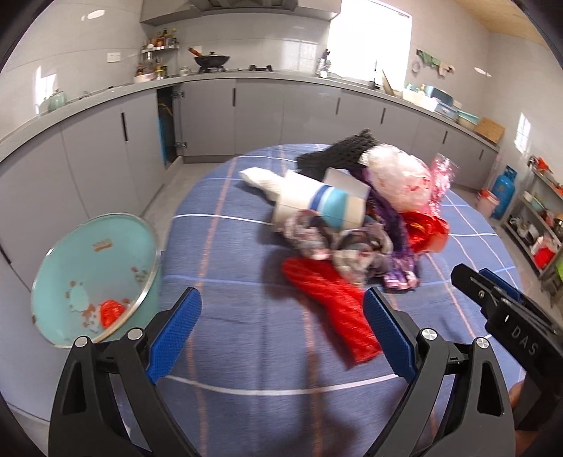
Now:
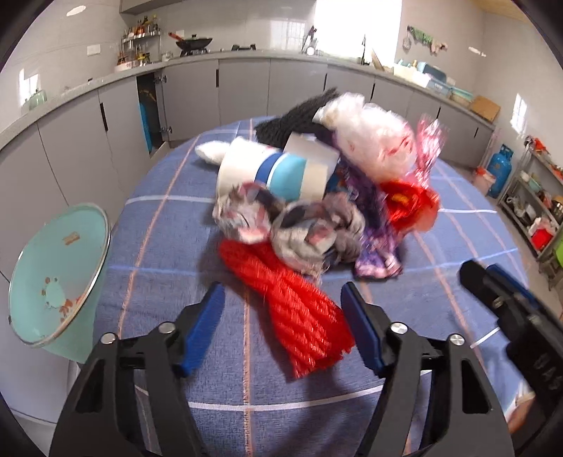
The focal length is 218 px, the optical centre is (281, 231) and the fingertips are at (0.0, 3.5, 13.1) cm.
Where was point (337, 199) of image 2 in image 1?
[375, 227]
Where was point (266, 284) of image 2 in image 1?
[329, 292]
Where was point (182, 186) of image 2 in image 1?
[231, 206]
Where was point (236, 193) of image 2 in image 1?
[299, 219]
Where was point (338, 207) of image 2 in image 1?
[375, 233]
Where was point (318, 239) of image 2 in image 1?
[362, 258]
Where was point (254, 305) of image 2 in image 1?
[313, 310]
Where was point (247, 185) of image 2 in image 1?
[304, 212]
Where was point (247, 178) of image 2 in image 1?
[303, 206]
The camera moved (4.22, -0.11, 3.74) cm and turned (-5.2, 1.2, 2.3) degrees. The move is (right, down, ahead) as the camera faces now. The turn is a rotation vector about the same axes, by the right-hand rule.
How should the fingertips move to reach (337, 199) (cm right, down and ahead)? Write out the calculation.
Same point in image 1: (375, 227)
Lens distortion: too large to triangulate
Estimated depth ≈ 15.5 cm
Right of the camera = (x - centre x) × depth / focal length = (337 - 281) × 15.5 / 218 = 4.0 cm
Down from the camera = (y - centre y) × depth / focal length = (199 - 231) × 15.5 / 218 = -2.3 cm
Offset = (right, down, depth) - fingertips = (4.0, -2.3, 15.5) - (0.0, 3.5, 13.1) = (4.0, -5.8, 2.4) cm
Between the fingers? no
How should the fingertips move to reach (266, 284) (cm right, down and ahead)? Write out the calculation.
Same point in image 1: (329, 292)
Lens distortion: small
Corrected for the turn = (329, 292) rotated by (5.2, -1.2, -2.3) degrees = (325, 269)
Disparity in x = 325 - 266 = 59 px
Pixels from centre = 325 - 281 = 44 px
Depth = (focal length × move right - pixels from centre × move ahead) / disparity = (218 × 4.22 - 44 × 3.74) / 59 = (919.96 - 164.56) / 59 = 755.4 / 59 = 12.8 cm
Right of the camera = (x - centre x) × depth / focal length = (266 - 281) × 12.8 / 218 = -0.9 cm
Down from the camera = (y - centre y) × depth / focal length = (284 - 231) × 12.8 / 218 = 3.1 cm
Offset = (right, down, depth) - fingertips = (-0.9, 3.1, 12.8) - (0.0, 3.5, 13.1) = (-0.9, -0.4, -0.3) cm
Between the fingers? yes
